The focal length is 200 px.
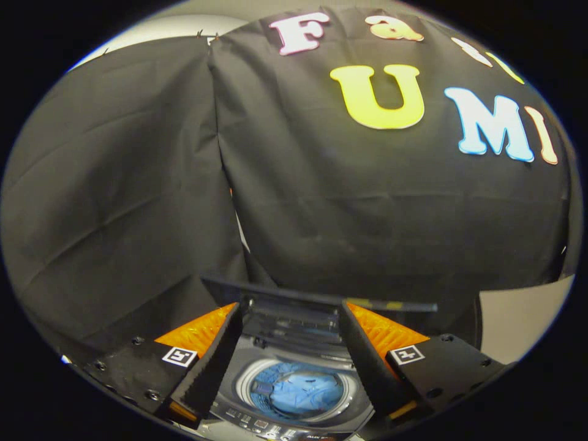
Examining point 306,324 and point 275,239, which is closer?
point 306,324

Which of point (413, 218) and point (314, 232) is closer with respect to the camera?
point (413, 218)

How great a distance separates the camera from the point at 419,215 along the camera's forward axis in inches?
24.62

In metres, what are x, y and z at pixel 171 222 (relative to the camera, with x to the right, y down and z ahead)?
(-0.424, 0.004, 0.603)

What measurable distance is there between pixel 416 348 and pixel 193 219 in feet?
2.42

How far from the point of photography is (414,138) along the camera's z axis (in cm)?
55.1

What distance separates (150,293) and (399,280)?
3.139 feet

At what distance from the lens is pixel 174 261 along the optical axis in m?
0.62

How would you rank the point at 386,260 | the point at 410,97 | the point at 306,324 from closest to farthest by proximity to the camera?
the point at 306,324, the point at 410,97, the point at 386,260

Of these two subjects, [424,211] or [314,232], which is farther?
[314,232]

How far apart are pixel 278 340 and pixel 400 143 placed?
0.75 meters

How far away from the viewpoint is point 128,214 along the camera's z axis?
485mm

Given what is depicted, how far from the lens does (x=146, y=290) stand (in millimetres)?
532

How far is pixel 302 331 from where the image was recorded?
0.27 metres

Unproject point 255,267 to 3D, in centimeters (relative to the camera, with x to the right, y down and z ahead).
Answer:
(-17.2, 24.3, 86.6)

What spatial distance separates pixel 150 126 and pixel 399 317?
85.5cm

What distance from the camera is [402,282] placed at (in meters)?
0.69

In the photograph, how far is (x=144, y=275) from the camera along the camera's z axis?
530 millimetres

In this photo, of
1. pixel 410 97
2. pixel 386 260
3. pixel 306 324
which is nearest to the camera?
pixel 306 324

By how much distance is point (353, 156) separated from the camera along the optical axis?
65.8 centimetres

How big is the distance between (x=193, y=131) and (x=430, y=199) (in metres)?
0.91

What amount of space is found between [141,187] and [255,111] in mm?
505

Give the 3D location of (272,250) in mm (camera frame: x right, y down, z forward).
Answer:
(-91, 142, 829)
